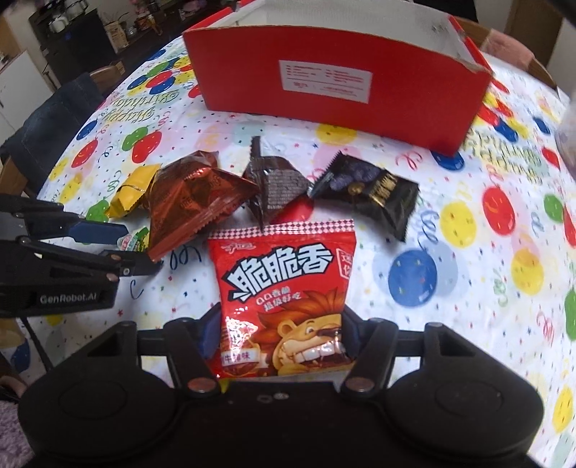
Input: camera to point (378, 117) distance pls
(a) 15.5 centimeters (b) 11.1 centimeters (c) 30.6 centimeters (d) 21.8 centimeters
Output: d
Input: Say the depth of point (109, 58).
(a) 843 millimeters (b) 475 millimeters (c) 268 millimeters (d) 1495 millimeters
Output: d
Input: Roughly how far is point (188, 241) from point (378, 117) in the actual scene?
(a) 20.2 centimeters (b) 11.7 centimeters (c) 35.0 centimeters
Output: a
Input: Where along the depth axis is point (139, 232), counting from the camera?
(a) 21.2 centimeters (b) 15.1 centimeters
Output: a
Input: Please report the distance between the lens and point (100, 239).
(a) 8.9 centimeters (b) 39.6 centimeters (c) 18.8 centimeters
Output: c
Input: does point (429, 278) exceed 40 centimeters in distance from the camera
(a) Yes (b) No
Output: b
